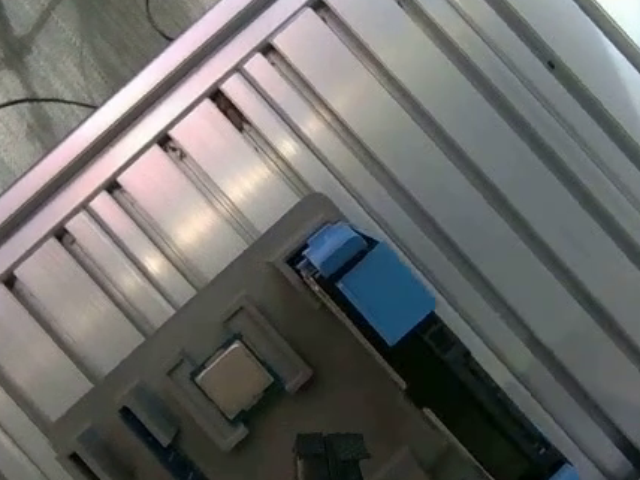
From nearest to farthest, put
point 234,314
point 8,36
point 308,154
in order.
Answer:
point 234,314
point 308,154
point 8,36

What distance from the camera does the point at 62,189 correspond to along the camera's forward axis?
33.9 centimetres

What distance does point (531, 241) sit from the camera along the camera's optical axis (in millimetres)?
352

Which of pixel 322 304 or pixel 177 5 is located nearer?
pixel 322 304

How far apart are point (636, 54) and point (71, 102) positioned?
3.498 ft

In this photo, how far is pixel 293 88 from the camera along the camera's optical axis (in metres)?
0.345

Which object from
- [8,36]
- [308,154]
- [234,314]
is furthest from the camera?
[8,36]

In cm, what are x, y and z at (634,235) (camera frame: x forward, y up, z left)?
(35.6, 0.3, -18.4)

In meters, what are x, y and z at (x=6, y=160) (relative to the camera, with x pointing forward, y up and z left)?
(1.149, 0.159, 0.627)

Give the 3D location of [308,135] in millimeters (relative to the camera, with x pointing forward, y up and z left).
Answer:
(344, 61, 7)

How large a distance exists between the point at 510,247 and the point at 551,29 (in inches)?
5.20

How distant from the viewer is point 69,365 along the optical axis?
13.06 inches

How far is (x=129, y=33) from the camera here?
1169 mm

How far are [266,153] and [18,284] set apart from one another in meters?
0.164

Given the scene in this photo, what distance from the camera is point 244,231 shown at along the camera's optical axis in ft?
1.124

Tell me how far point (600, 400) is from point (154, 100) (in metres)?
0.314

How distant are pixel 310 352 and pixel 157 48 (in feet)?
3.308

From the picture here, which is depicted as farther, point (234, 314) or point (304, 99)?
point (304, 99)

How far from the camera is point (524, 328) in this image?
0.350 metres

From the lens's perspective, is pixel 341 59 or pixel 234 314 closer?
pixel 234 314

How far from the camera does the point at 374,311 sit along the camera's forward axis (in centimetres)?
18.4

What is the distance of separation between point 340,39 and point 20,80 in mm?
1028

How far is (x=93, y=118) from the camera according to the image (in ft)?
1.100
